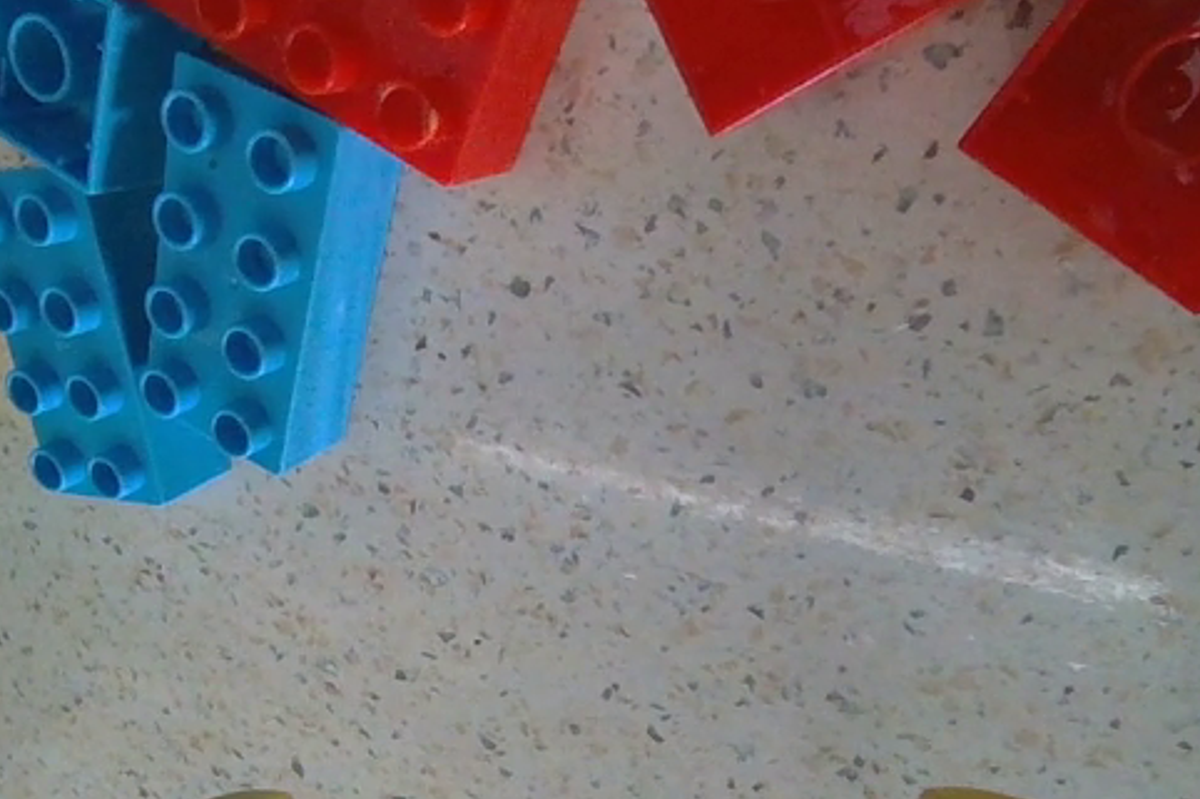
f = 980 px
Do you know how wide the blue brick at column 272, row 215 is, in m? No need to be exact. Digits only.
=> 0.04
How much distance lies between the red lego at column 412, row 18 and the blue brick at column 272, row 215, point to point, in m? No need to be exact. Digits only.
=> 0.04
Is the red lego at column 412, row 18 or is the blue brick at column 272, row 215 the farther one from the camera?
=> blue brick
